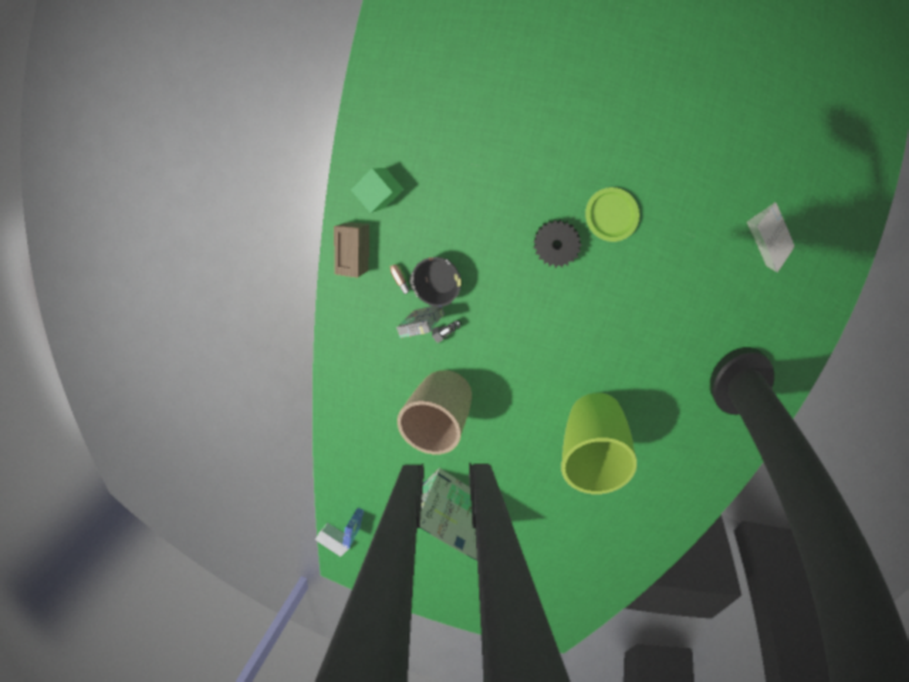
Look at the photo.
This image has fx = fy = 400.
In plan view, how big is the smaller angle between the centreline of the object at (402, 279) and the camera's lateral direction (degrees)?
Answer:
62 degrees
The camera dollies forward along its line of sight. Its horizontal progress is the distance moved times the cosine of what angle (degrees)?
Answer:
61 degrees
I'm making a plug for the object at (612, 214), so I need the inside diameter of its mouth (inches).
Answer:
1.9 in
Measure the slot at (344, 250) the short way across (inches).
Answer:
0.6 in
